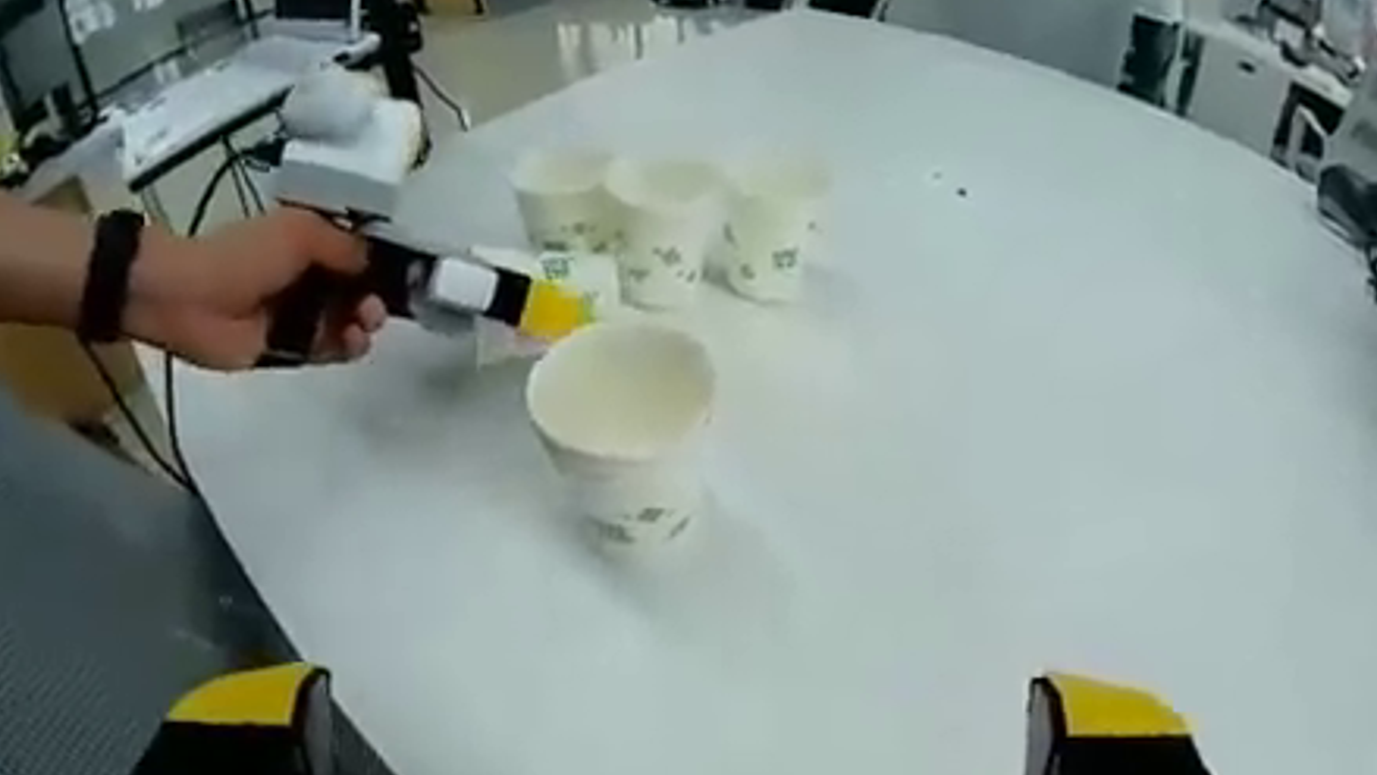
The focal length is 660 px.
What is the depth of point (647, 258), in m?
0.400
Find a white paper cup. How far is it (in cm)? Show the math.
Pixel: (619, 403)
Edge pixels: (541, 439), (701, 439)
Size in pixels = 701 − 541 = 160 px
Real size ≈ 5.8 cm
Distance = focal length × real size ÷ size in pixels = 660 × 5.8 ÷ 160 = 23.9 cm
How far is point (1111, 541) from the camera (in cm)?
28.5
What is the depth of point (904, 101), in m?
0.736
